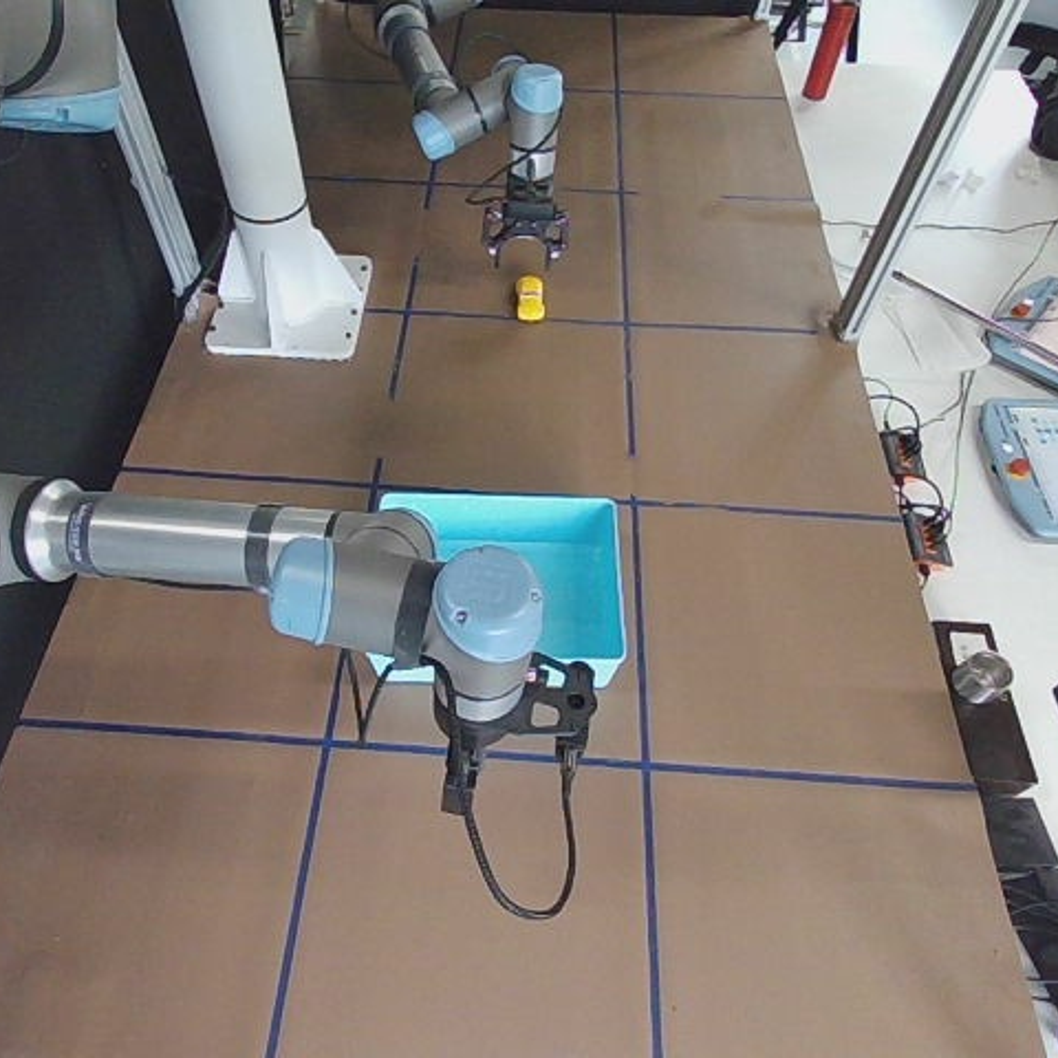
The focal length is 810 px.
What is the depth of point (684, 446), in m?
1.303
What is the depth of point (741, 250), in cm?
158.7
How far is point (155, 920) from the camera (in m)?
0.910
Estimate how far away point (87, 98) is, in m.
0.659
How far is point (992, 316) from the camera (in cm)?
160.9
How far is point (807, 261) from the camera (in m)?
1.568
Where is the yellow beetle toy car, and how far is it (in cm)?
(530, 287), 147.4 cm
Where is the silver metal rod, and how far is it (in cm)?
(1045, 351), 150.0 cm
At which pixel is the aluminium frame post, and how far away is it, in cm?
(990, 34), 101.7 cm
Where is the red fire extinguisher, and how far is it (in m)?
(818, 82), 2.090 m
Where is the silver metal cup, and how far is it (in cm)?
(977, 677), 108.3 cm
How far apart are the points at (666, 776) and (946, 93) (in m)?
0.985
